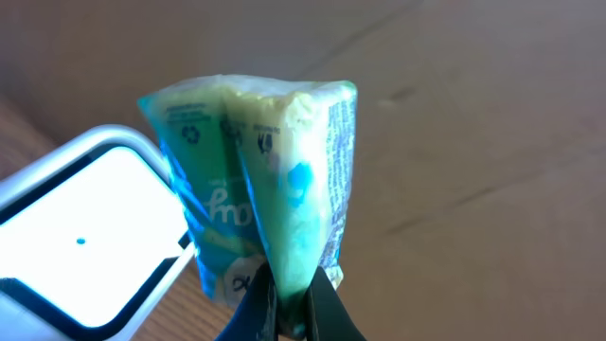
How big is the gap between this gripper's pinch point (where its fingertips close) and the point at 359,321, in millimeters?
240

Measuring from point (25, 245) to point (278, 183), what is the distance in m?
0.119

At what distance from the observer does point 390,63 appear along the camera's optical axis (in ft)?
0.598

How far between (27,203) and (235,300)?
0.323 feet

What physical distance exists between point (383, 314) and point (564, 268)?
0.501ft

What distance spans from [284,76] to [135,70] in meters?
0.099

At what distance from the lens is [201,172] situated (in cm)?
8.1

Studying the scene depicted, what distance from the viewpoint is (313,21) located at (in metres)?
0.176

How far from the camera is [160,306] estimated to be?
0.754 feet

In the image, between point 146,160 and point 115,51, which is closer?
point 146,160

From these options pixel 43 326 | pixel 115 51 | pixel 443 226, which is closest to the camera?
pixel 43 326

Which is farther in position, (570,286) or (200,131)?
(570,286)

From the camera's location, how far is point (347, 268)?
0.266 m

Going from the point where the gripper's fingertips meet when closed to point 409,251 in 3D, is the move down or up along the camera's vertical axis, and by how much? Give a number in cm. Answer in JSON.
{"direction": "down", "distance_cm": 3.2}

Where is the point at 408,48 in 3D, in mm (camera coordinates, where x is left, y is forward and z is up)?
(-63, 177, 70)

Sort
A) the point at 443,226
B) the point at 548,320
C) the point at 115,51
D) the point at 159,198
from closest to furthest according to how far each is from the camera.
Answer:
the point at 159,198 < the point at 115,51 < the point at 443,226 < the point at 548,320

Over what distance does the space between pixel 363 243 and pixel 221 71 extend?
0.169 meters

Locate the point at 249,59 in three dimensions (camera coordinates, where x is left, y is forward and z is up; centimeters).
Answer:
(3.1, 19.0, 6.8)

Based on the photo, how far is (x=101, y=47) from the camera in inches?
7.72

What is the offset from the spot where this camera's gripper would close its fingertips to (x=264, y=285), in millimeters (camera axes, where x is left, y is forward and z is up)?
(9, -17, 6)

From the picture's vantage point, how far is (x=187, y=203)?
88 millimetres

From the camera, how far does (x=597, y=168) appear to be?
20.1 cm

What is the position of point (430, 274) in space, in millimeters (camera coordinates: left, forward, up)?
(-111, 260, -89)

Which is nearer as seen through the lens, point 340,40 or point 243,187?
point 243,187

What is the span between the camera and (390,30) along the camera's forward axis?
174 millimetres

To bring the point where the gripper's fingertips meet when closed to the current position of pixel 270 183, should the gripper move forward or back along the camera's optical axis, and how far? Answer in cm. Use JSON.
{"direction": "back", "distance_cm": 2.4}

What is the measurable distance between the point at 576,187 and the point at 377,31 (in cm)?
17.5
